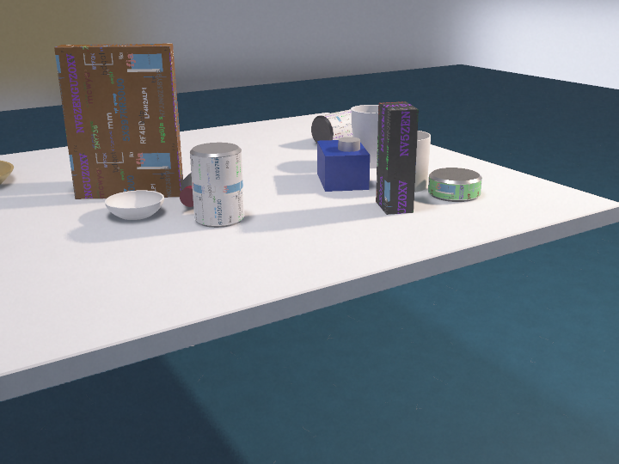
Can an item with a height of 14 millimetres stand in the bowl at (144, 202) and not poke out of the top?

Yes.

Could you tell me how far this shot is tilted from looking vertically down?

69 deg.

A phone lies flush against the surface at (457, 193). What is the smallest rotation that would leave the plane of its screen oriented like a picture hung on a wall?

0 deg.

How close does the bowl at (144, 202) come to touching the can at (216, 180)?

53 millimetres.

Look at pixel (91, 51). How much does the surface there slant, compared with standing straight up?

1 deg.

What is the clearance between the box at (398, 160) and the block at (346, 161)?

66 millimetres.

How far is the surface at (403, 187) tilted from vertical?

0 deg.

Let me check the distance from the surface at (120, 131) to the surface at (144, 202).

118 millimetres.

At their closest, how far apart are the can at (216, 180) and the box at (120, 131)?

95 millimetres.

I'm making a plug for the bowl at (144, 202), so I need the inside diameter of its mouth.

83 millimetres.

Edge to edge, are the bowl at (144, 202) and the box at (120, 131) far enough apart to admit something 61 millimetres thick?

No.

